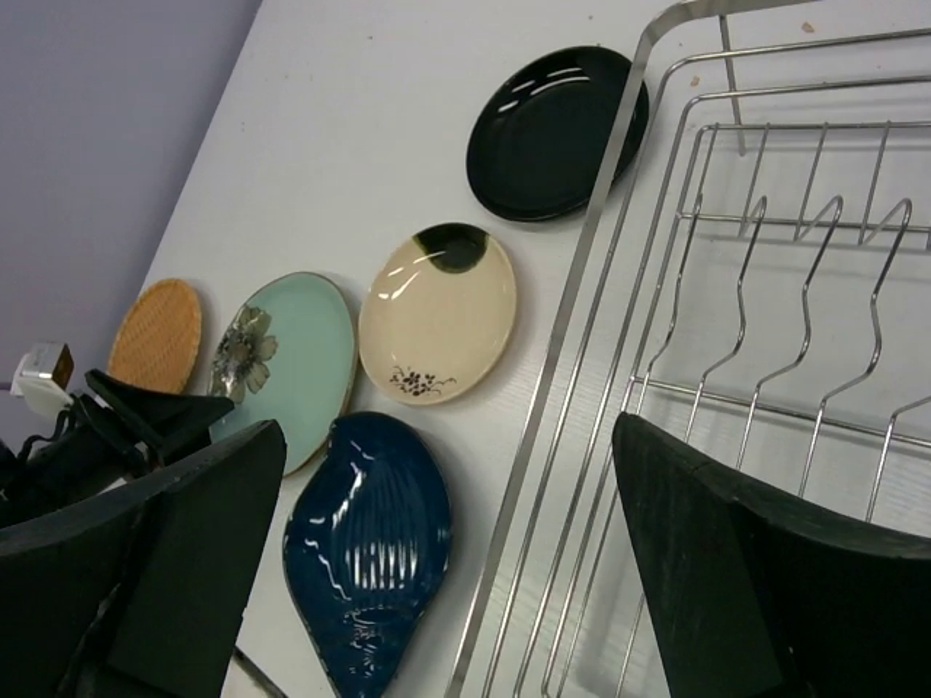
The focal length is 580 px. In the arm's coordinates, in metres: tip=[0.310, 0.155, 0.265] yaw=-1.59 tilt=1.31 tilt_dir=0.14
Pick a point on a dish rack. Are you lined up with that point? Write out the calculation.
Dish rack: pixel (745, 311)
Where the gripper would land if it went straight down: (673, 516)
Offset right in the image ≈ 0.060 m
Offset up in the image ≈ 0.115 m
Image right, in the arm's axes = (cos(yaw), sin(yaw)) = (cos(-1.59), sin(-1.59)) = (-0.019, -1.000)
Image up, in the arm's axes = (-sin(yaw), cos(yaw)) = (1.000, -0.019)
Move = offset right × image right + offset up × image up = 0.060 × (-0.019, -1.000) + 0.115 × (1.000, -0.019) = (0.114, -0.062) m
New position = tip + move = (0.310, 0.155) + (0.114, -0.062) = (0.424, 0.093) m
Distance to move = √(0.114² + (-0.062)²) = 0.130 m
Lined up (within 0.02 m)? 0.130 ≥ 0.02, so no
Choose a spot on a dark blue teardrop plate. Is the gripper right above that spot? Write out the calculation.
Dark blue teardrop plate: pixel (370, 527)
Where the gripper would land if it went straight down: (673, 516)
Offset right in the image ≈ -0.213 m
Offset up in the image ≈ 0.005 m
Image right, in the arm's axes = (cos(yaw), sin(yaw)) = (cos(-1.59), sin(-1.59)) = (-0.019, -1.000)
Image up, in the arm's axes = (-sin(yaw), cos(yaw)) = (1.000, -0.019)
Move = offset right × image right + offset up × image up = -0.213 × (-0.019, -1.000) + 0.005 × (1.000, -0.019) = (0.009, 0.213) m
New position = tip + move = (0.310, 0.155) + (0.009, 0.213) = (0.319, 0.368) m
Distance to move = √(0.009² + 0.213²) = 0.213 m
Lined up (within 0.02 m)? 0.213 ≥ 0.02, so no
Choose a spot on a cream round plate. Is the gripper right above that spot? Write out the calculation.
Cream round plate: pixel (438, 316)
Where the gripper would land if it went straight down: (673, 516)
Offset right in the image ≈ -0.161 m
Offset up in the image ≈ 0.168 m
Image right, in the arm's axes = (cos(yaw), sin(yaw)) = (cos(-1.59), sin(-1.59)) = (-0.019, -1.000)
Image up, in the arm's axes = (-sin(yaw), cos(yaw)) = (1.000, -0.019)
Move = offset right × image right + offset up × image up = -0.161 × (-0.019, -1.000) + 0.168 × (1.000, -0.019) = (0.171, 0.158) m
New position = tip + move = (0.310, 0.155) + (0.171, 0.158) = (0.481, 0.313) m
Distance to move = √(0.171² + 0.158²) = 0.233 m
Lined up (within 0.02 m)? 0.233 ≥ 0.02, so no
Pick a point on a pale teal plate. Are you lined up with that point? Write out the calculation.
Pale teal plate: pixel (282, 364)
Where the gripper would land if it went straight down: (673, 516)
Offset right in the image ≈ -0.338 m
Offset up in the image ≈ 0.163 m
Image right, in the arm's axes = (cos(yaw), sin(yaw)) = (cos(-1.59), sin(-1.59)) = (-0.019, -1.000)
Image up, in the arm's axes = (-sin(yaw), cos(yaw)) = (1.000, -0.019)
Move = offset right × image right + offset up × image up = -0.338 × (-0.019, -1.000) + 0.163 × (1.000, -0.019) = (0.169, 0.335) m
New position = tip + move = (0.310, 0.155) + (0.169, 0.335) = (0.479, 0.490) m
Distance to move = √(0.169² + 0.335²) = 0.375 m
Lined up (within 0.02 m)? 0.375 ≥ 0.02, so no
